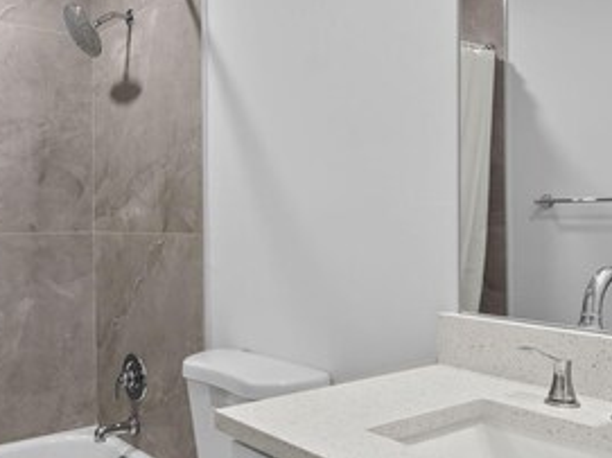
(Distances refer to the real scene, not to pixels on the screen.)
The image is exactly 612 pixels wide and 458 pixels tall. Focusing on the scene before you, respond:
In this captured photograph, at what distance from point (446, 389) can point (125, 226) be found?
4.90 feet

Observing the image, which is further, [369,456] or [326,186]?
[326,186]

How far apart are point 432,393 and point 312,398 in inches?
8.1

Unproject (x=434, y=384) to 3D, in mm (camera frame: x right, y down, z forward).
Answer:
(217, 273, 1179)

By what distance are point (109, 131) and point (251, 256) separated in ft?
3.06

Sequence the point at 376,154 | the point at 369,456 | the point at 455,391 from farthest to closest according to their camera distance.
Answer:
the point at 376,154, the point at 455,391, the point at 369,456

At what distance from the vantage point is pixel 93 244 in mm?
2495

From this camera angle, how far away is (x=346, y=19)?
5.05 feet

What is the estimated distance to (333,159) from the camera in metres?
1.59

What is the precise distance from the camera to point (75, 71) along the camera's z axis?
95.8 inches

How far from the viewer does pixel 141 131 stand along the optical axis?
2.23m

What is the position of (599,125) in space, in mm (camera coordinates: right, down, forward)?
(486, -178, 1168)

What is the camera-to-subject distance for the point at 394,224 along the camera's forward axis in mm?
1451

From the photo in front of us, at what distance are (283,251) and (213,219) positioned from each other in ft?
1.14

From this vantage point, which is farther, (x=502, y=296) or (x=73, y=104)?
(x=73, y=104)

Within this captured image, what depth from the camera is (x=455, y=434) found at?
3.46 ft

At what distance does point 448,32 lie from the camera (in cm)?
135

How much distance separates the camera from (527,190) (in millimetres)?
1273

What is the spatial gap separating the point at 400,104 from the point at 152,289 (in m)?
1.16

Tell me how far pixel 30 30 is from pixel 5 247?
2.71 ft

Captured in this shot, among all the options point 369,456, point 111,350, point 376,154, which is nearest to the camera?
point 369,456

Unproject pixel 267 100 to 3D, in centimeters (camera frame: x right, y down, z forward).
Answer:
(-12, -36, 177)

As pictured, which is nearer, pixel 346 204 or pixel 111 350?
pixel 346 204
